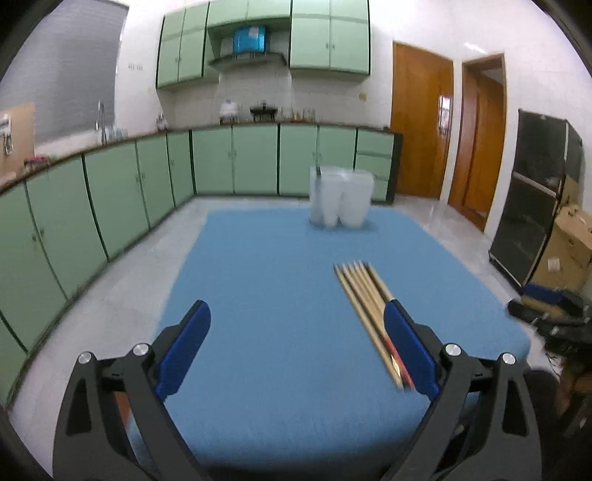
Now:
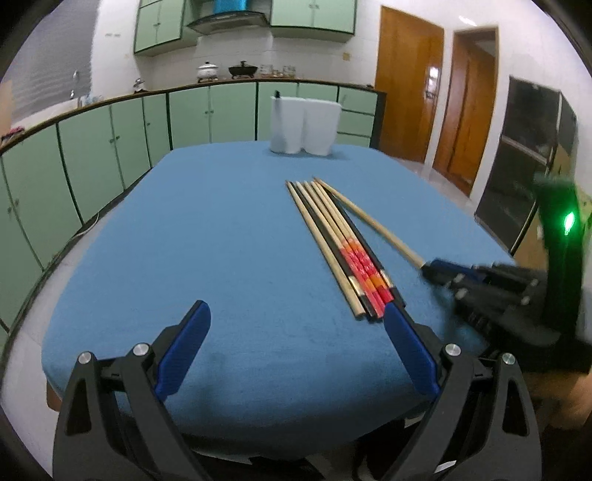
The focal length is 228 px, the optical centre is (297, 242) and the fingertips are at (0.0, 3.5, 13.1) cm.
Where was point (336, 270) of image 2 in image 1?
[382, 352]
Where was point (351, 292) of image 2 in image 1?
[393, 368]
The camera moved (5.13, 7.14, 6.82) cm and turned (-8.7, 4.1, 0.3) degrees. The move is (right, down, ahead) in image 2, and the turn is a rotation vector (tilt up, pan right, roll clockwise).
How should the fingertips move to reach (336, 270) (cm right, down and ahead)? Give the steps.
Same point in image 1: (382, 352)
Lens distortion: too large to triangulate
Depth by eye ≈ 18.9 cm
Right of the camera = (x - centre x) * depth / focal length = (336 - 297) * 18.9 / 228 = 3.2 cm
Down from the camera = (y - centre y) * depth / focal length = (270 - 242) * 18.9 / 228 = 2.3 cm
Offset = (right, down, depth) - fingertips = (3.2, 2.3, 18.9) - (0.0, 3.5, 13.1) = (3.2, -1.2, 5.8) cm
Would closing now pinch that exact spot? no
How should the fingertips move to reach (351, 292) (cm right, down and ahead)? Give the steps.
Same point in image 1: (393, 368)
Lens distortion: too large to triangulate
Depth by eye ≈ 17.0 cm
Right of the camera ≈ 4.2 cm
Down from the camera ≈ 3.8 cm
Offset = (right, down, depth) - fingertips = (4.2, 3.8, 17.0) - (0.0, 3.5, 13.1) = (4.2, 0.3, 3.9) cm
Would closing now pinch that exact spot? no
